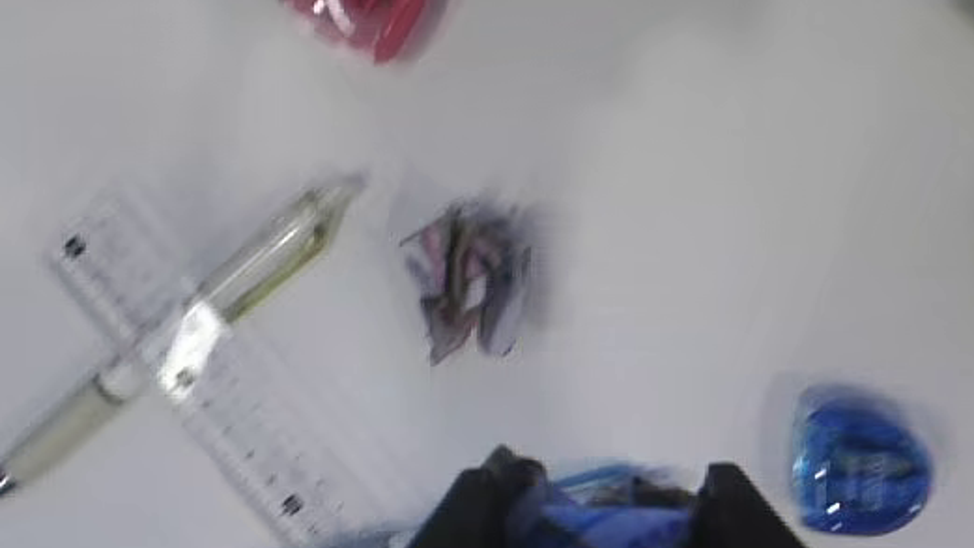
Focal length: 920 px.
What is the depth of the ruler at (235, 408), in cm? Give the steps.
True size ≈ 13.0 cm
Edges: (77, 218), (345, 540)
Size in pixels = sqrt((345 - 77)^2 + (540 - 218)^2) = 419 px
Distance = focal length * true size / size in pixels = 920 * 13.0 / 419 = 28.5 cm
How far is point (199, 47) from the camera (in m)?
0.282
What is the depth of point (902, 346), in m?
0.300
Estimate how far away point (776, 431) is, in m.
0.301
